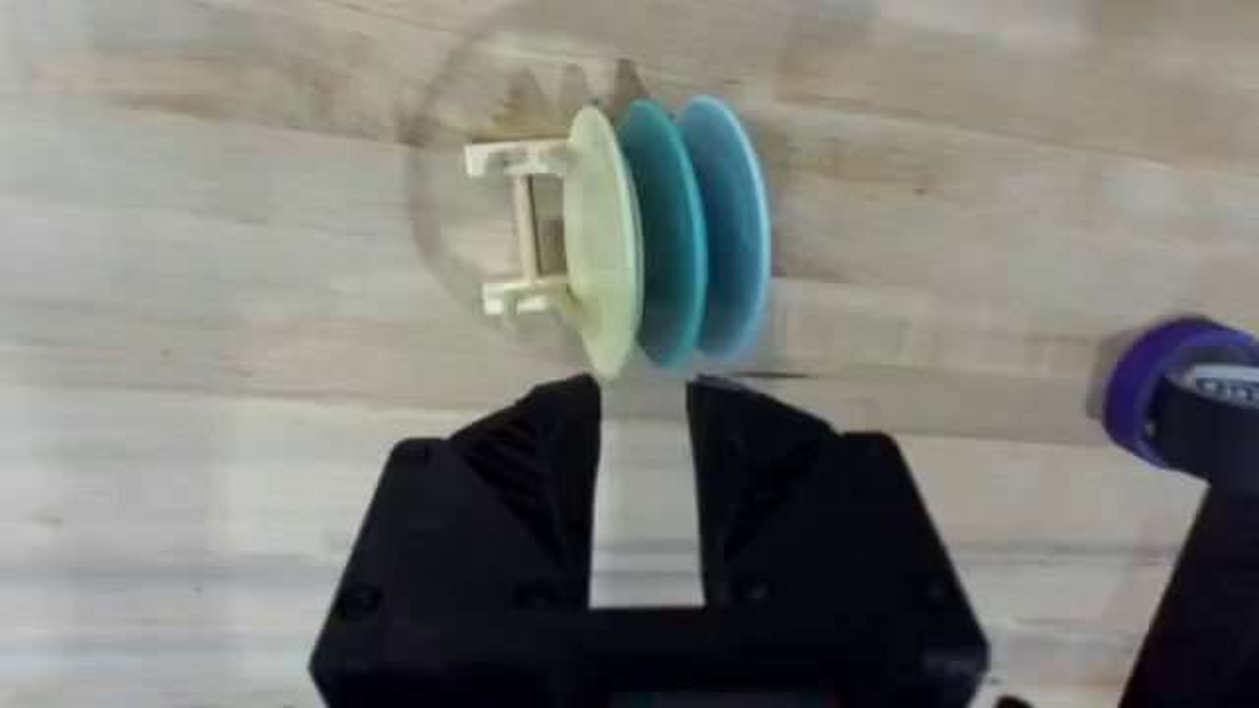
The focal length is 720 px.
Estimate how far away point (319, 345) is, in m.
0.37
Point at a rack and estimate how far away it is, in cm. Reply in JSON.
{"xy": [526, 227], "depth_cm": 35.9}
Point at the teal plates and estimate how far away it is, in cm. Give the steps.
Pixel: (687, 217)
Opposite edges: (653, 103), (680, 364)
Apparent size = sqrt((680 - 653)^2 + (364 - 103)^2) = 262 px
Real size ≈ 10.3 cm
Depth = focal length * real size / apparent size = 720 * 10.3 / 262 = 28.3 cm
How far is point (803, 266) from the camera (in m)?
0.40
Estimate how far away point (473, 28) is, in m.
0.33
